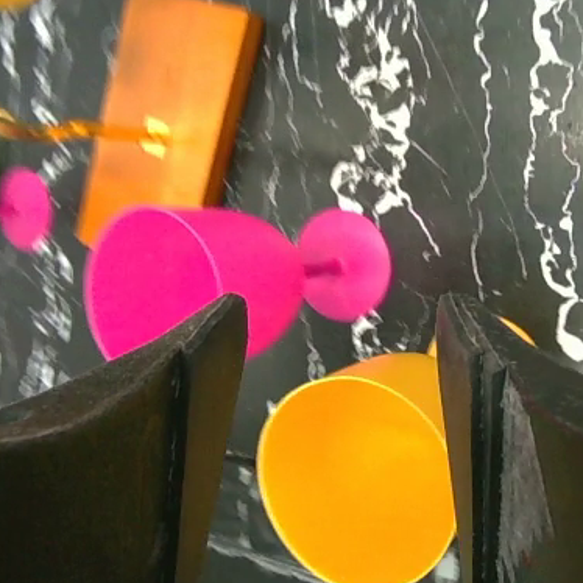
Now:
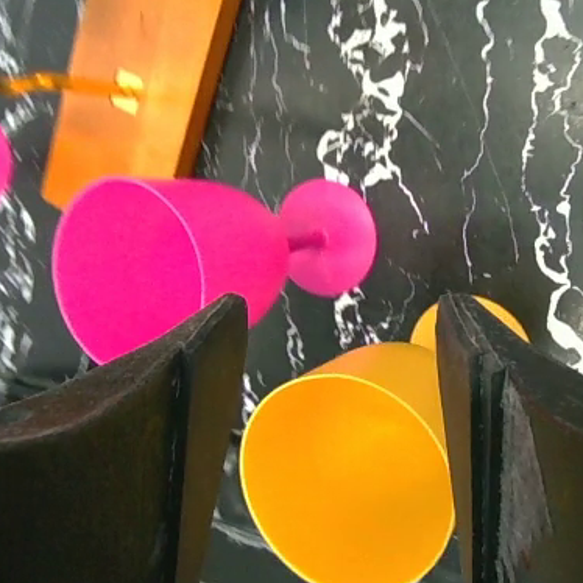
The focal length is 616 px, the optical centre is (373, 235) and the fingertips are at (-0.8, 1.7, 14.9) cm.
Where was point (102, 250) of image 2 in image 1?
[129, 275]
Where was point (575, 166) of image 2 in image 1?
[575, 183]
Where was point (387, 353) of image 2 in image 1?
[398, 361]
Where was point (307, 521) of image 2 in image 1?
[322, 521]
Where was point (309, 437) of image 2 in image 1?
[324, 441]
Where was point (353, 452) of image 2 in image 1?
[367, 457]
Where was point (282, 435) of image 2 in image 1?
[297, 437]
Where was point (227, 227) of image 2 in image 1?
[245, 250]
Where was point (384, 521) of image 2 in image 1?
[393, 522]
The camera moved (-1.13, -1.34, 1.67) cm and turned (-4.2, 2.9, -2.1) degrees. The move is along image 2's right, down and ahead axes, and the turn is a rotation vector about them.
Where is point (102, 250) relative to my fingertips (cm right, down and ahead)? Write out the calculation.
Match in image 1: (129, 275)
Lens distortion: small
Without the rotation = (129, 275) rotated by (4.2, -2.9, 2.1) degrees = (92, 220)
Shift in y = 220 - 250 = -30 px
Pixels from centre = 220 - 235 = -15 px
Depth = (focal length × move down - pixels from centre × move ahead) / shift = (616 × (-1.34) - (-15) × 1.67) / (-30) = (-825.44 - (-25.05)) / (-30) = -800.39 / (-30) = 26.7 cm
Right of the camera ≈ -11.9 cm
Down from the camera ≈ 0.7 cm
From the fingertips = (right, down, depth) - fingertips = (-11.9, 0.7, 26.7) - (-0.8, 1.7, 14.9) = (-11.1, -1.0, 11.8) cm
Is that point where the fingertips would close? no
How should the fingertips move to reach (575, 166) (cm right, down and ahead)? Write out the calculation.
Match in image 1: (575, 183)
Lens distortion: small
Without the rotation = (575, 183) rotated by (4.2, -2.9, 2.1) degrees = (545, 145)
Shift in x = 545 - 575 = -30 px
Pixels from centre = 545 - 373 = 172 px
Depth = (focal length × move right - pixels from centre × move ahead) / shift = (616 × (-1.13) - 172 × 1.67) / (-30) = (-696.08 - 287.24) / (-30) = -983.32 / (-30) = 32.8 cm
Right of the camera = (x - centre x) × depth / focal length = (575 - 373) × 32.8 / 616 = 10.8 cm
Down from the camera = (y - centre y) × depth / focal length = (166 - 235) × 32.8 / 616 = -3.7 cm
From the fingertips = (right, down, depth) - fingertips = (10.8, -3.7, 32.8) - (-0.8, 1.7, 14.9) = (11.6, -5.4, 17.9) cm
Is that point where the fingertips would close? no
